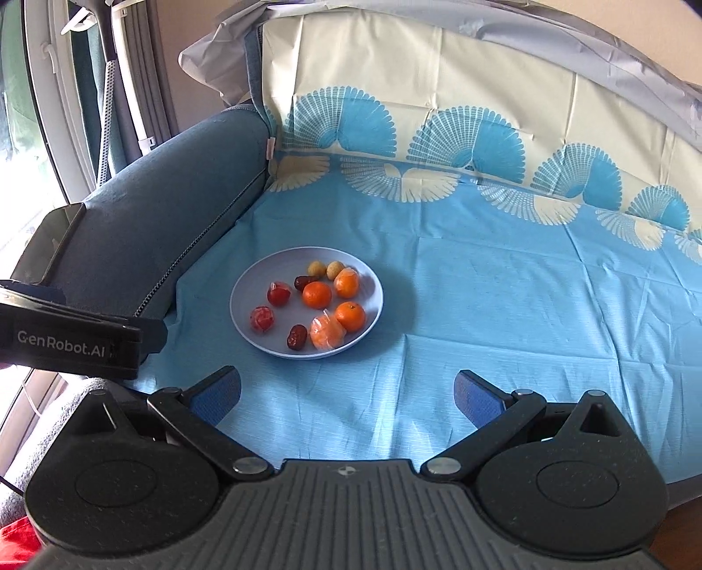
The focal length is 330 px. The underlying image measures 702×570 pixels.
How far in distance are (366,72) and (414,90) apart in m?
0.111

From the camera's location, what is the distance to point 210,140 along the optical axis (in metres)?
0.544

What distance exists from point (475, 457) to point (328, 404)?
11.40 inches

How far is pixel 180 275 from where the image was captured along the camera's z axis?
17.85 inches

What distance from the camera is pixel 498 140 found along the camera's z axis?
615 millimetres

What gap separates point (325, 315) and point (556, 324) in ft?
1.067

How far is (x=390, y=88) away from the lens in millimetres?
604

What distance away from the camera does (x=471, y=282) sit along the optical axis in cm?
46.8

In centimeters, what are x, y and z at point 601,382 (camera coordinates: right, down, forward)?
(33.1, 11.7, 32.4)

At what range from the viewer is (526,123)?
0.576 metres

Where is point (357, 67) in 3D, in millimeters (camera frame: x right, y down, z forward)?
(19, -489, 589)

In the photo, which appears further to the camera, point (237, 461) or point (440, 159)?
point (440, 159)

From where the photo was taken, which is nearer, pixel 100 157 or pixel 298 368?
pixel 298 368

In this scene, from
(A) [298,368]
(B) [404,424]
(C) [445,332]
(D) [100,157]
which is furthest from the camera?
(D) [100,157]

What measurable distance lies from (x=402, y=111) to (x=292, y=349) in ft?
1.815

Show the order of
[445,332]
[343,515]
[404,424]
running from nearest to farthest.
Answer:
[343,515]
[404,424]
[445,332]

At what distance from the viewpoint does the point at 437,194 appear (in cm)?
64.6

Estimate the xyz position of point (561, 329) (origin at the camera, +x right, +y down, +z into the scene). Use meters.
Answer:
(0.303, 0.050, 0.395)

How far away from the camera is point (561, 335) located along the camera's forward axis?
387mm

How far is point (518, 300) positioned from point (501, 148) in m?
0.389

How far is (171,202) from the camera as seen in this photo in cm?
43.5

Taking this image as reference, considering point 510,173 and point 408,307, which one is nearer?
point 408,307

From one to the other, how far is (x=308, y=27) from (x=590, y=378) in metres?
0.843
